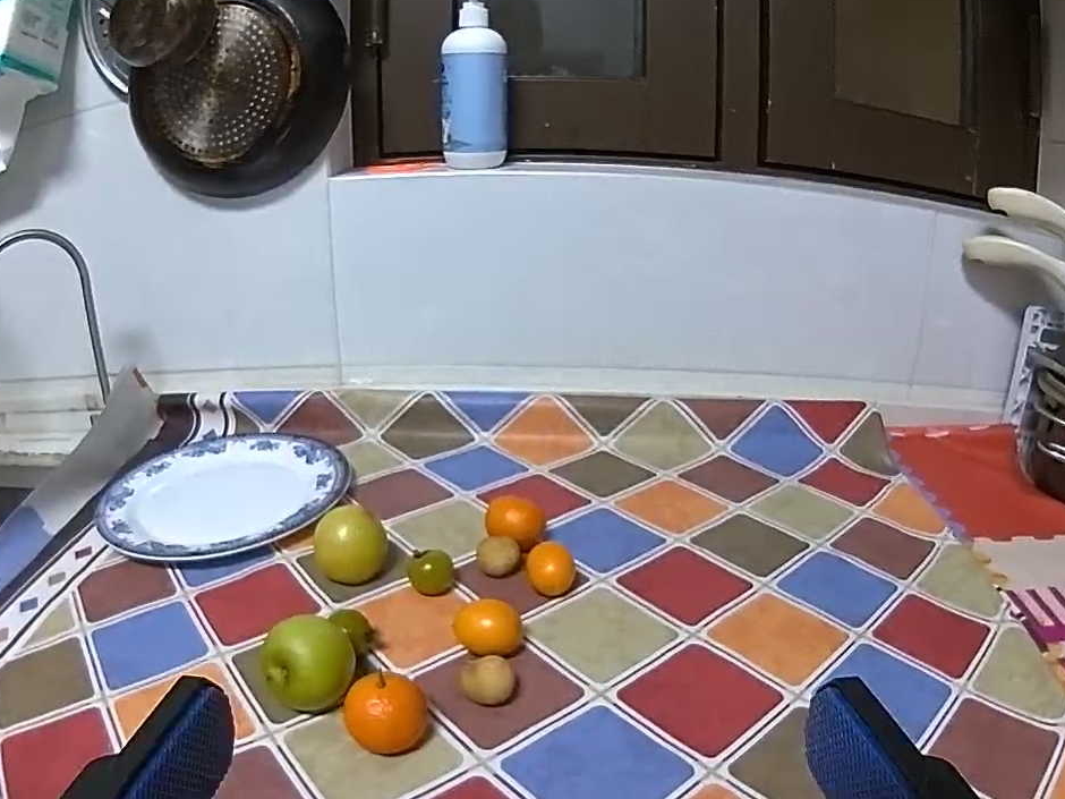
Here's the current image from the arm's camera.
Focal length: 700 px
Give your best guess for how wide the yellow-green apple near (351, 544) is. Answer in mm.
51

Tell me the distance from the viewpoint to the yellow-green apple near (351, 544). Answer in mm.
431

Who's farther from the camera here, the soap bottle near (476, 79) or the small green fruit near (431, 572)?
soap bottle

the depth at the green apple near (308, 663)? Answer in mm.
324

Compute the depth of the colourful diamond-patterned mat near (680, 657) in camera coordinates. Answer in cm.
38.2

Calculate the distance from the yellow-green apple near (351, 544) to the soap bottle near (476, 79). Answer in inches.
16.4

